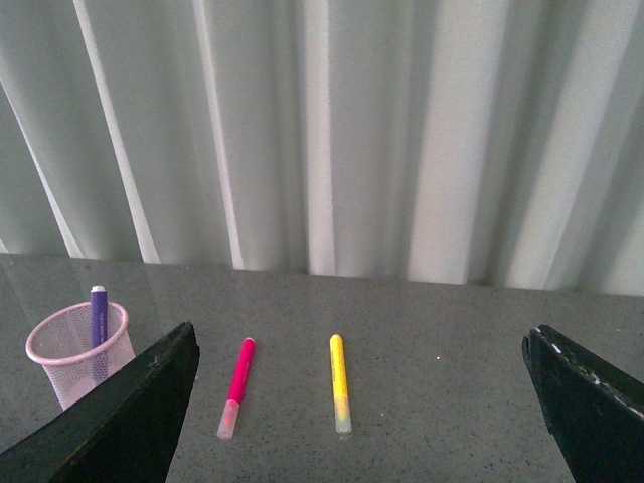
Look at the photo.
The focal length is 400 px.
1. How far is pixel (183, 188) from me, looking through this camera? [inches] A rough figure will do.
26 inches
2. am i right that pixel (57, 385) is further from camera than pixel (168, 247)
no
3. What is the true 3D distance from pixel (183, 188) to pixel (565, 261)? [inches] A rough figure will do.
24 inches
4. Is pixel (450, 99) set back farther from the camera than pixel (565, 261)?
no
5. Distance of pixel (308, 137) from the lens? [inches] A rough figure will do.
22 inches
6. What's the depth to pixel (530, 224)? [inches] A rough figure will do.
23 inches
